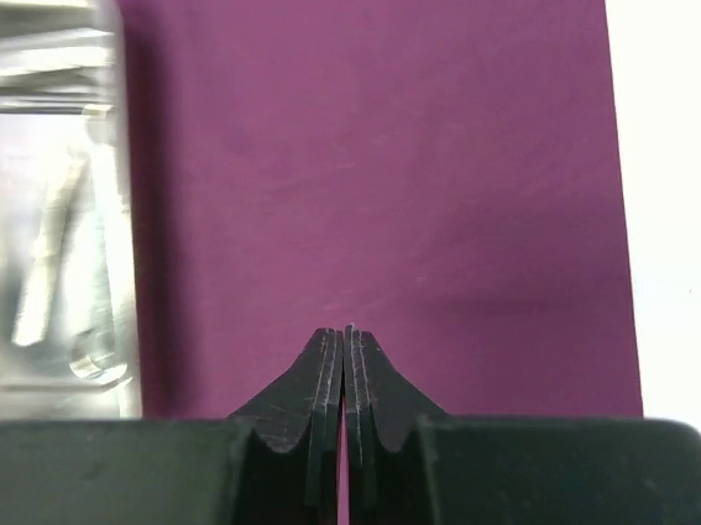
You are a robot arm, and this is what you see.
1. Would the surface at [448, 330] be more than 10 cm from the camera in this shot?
yes
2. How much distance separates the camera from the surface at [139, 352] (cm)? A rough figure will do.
approx. 26 cm
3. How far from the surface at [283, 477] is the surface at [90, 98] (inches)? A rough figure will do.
approx. 11 in
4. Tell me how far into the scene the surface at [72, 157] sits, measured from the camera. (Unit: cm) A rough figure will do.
approx. 26 cm
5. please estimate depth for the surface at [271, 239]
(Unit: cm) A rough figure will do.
approx. 24 cm
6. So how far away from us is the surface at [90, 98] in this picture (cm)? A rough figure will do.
approx. 25 cm
